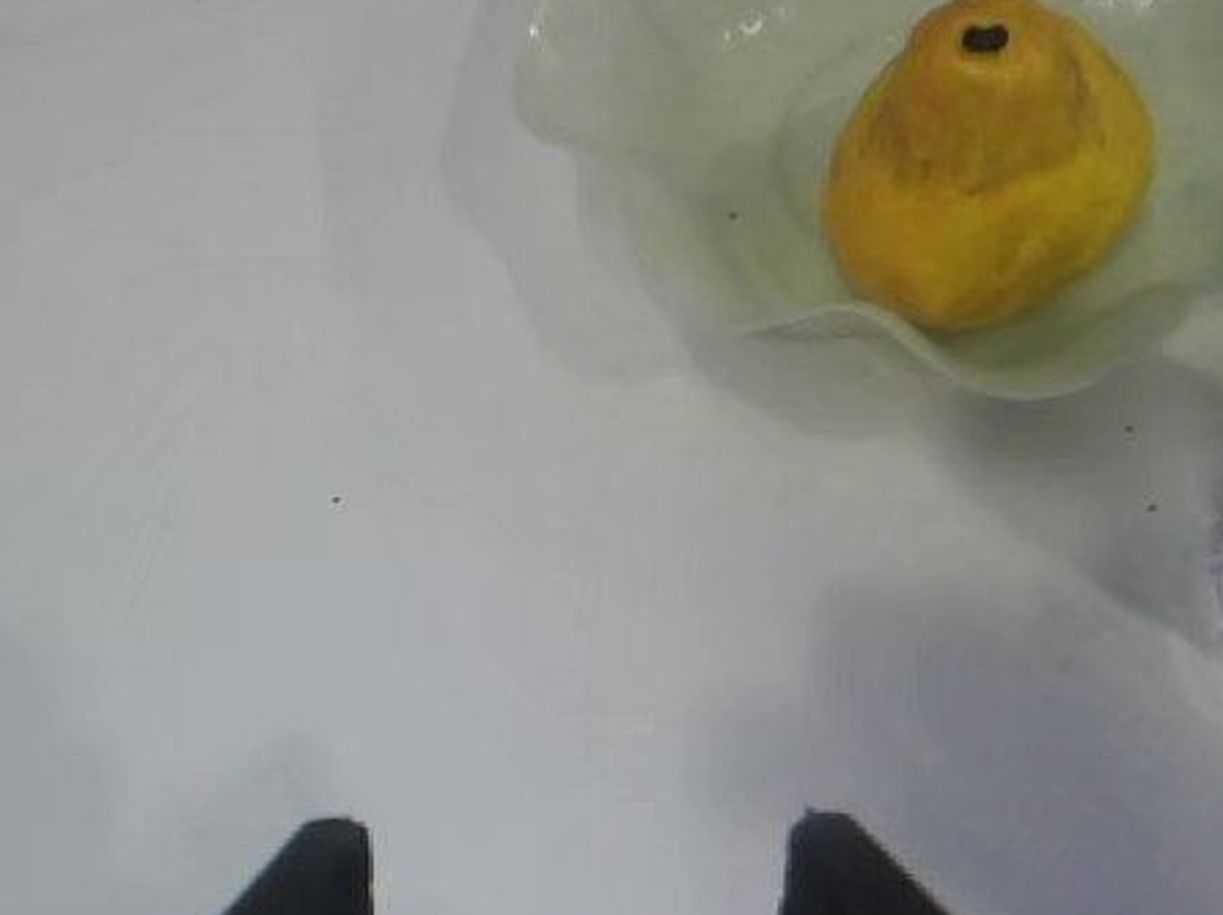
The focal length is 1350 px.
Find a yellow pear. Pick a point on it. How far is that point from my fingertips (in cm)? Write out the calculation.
Where the fingertips would meet: pixel (574, 913), depth ≈ 12.0 cm
Yellow pear: pixel (990, 177), depth ≈ 29.2 cm
Ahead = object depth - fingertip depth = 29.2 - 12.0 = 17.2 cm
Right of the fingertips ≈ 9.3 cm
Down from the fingertips ≈ -11.3 cm
Distance = √(ahead² + right² + down²) = √(17.2² + 9.3² + (-11.3)²) = 22.6 cm
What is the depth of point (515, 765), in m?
0.31
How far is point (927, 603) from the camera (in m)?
0.32
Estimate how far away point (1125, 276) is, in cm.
34.1
